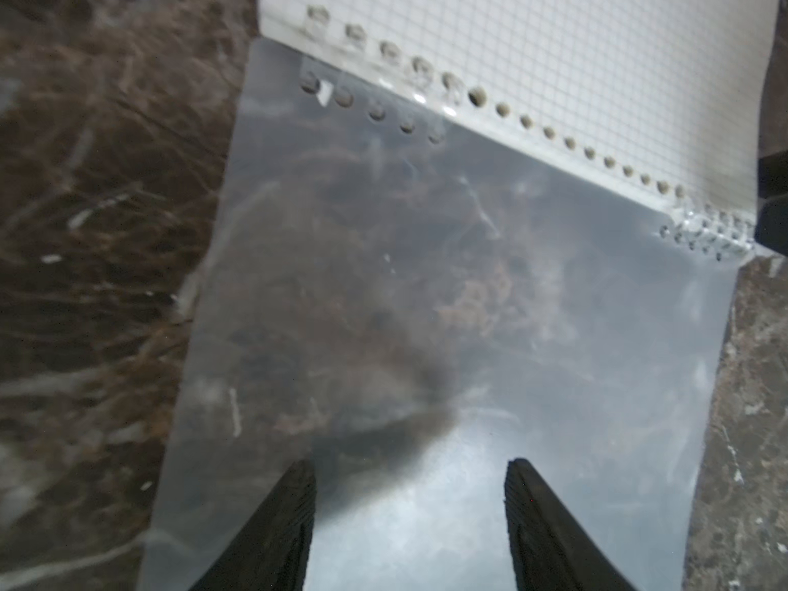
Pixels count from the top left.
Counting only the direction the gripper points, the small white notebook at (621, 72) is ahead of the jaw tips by 8.6 centimetres.
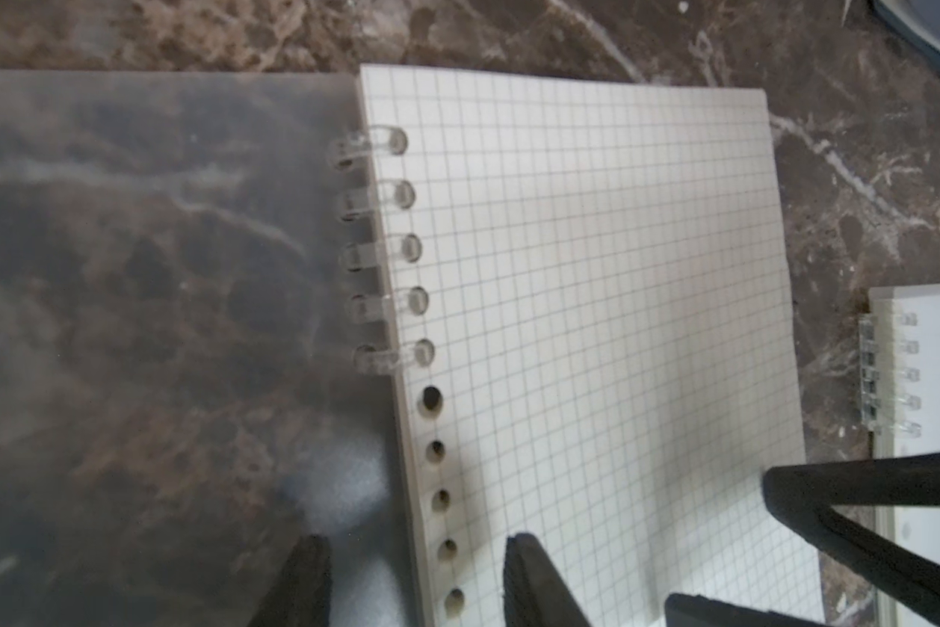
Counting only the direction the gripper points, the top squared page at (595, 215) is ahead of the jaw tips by 6.1 centimetres.
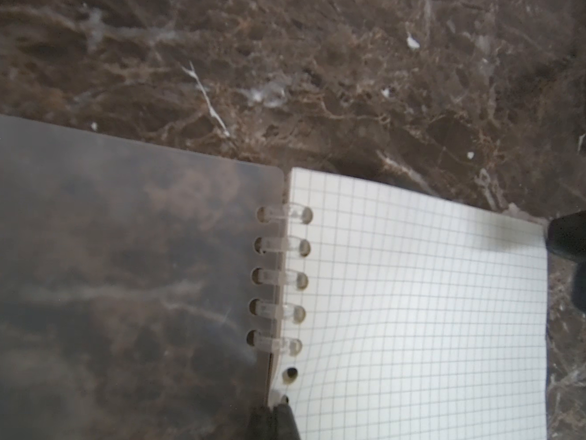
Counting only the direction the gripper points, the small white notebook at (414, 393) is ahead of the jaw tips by 2.0 centimetres.
